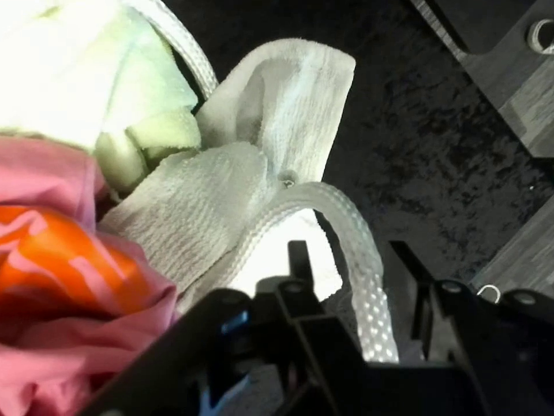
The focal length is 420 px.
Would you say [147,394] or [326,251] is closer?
[147,394]

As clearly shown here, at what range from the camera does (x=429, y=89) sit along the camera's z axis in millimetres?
340

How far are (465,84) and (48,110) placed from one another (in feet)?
1.003

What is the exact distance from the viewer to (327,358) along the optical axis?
89mm

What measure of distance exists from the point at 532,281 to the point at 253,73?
1973 millimetres

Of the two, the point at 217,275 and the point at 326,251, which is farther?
the point at 326,251

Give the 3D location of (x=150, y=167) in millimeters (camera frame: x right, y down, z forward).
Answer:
(-76, -24, 252)

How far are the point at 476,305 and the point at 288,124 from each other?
206mm

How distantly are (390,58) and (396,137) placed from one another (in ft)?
0.208

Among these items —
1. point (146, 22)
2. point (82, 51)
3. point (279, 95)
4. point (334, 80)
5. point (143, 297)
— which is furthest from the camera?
point (334, 80)

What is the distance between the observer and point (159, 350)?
97 millimetres

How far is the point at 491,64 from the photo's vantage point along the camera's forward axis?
1.317 m

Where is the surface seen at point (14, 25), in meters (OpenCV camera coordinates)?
(-0.122, -0.085, 0.196)

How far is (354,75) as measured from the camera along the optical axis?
317 mm

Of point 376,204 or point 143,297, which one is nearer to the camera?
point 143,297

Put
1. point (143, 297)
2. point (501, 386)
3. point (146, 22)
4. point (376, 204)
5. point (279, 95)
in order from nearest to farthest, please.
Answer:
point (501, 386), point (143, 297), point (146, 22), point (279, 95), point (376, 204)

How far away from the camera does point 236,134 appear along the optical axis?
0.960 ft

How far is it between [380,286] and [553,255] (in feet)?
6.609

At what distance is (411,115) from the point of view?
0.345 meters

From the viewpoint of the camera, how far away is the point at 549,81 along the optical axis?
141.2 centimetres

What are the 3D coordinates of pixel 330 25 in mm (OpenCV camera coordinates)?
(37, -127, 296)

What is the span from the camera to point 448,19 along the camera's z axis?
325 millimetres

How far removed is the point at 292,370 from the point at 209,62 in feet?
0.700
